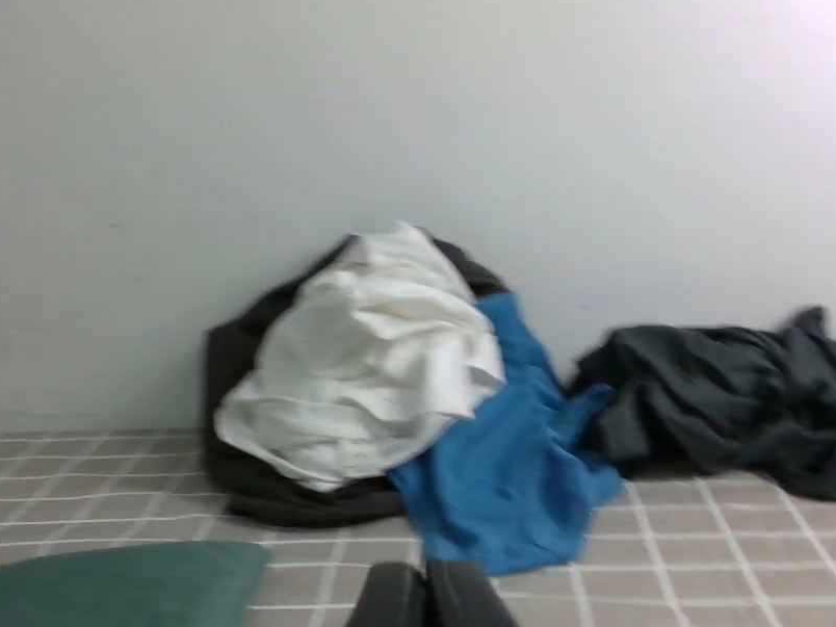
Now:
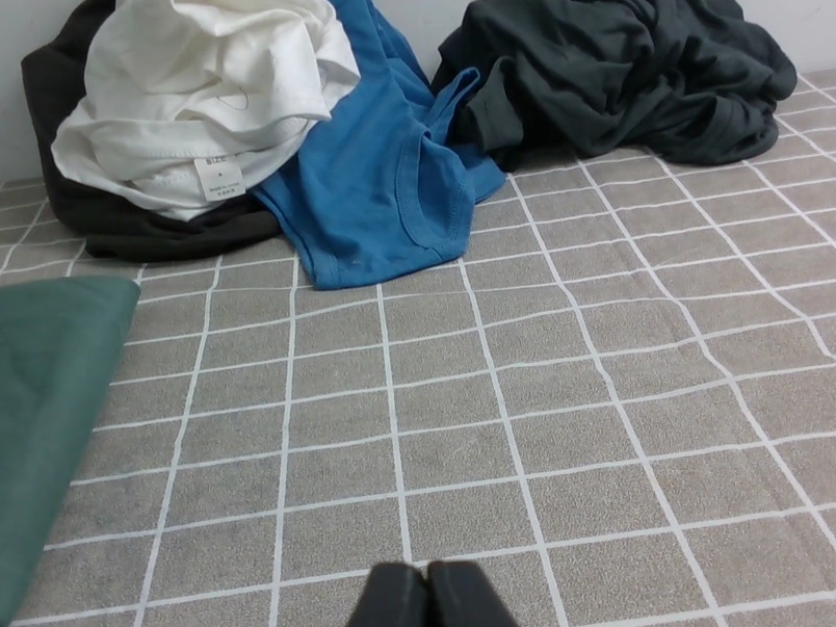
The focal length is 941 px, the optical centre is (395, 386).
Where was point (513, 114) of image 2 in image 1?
[640, 431]
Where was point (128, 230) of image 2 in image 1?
[267, 494]
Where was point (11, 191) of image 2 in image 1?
[169, 439]
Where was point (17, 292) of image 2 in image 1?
[163, 549]
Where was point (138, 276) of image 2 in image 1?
[269, 538]
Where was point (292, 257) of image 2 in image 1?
[412, 538]
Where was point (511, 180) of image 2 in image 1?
[629, 487]
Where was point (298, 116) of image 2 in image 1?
[443, 414]
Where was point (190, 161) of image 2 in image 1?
[337, 440]
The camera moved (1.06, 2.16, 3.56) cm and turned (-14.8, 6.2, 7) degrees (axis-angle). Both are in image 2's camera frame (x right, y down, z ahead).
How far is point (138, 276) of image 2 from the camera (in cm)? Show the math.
In image 1: (269, 538)
Lens distortion: small
With the camera's turn undone = (269, 538) rotated by (14.8, -6.2, -7) degrees = (170, 315)
Shift in y = 315 - 276 = 39 px
Pixels from centre = 315 - 386 = -71 px
Depth = (focal length * move down - pixels from centre * move ahead) / shift = (941 * 2.16 - (-71) * 3.56) / 39 = (2032.56 - (-252.76)) / 39 = 2285.32 / 39 = 58.6 cm
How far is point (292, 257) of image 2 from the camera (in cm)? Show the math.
In image 1: (412, 538)
Lens distortion: small
With the camera's turn undone = (412, 538) rotated by (14.8, -6.2, -7) degrees = (313, 297)
Shift in y = 297 - 257 = 40 px
Pixels from centre = 297 - 386 = -89 px
Depth = (focal length * move down - pixels from centre * move ahead) / shift = (941 * 2.16 - (-89) * 3.56) / 40 = (2032.56 - (-316.84)) / 40 = 2349.4 / 40 = 58.7 cm
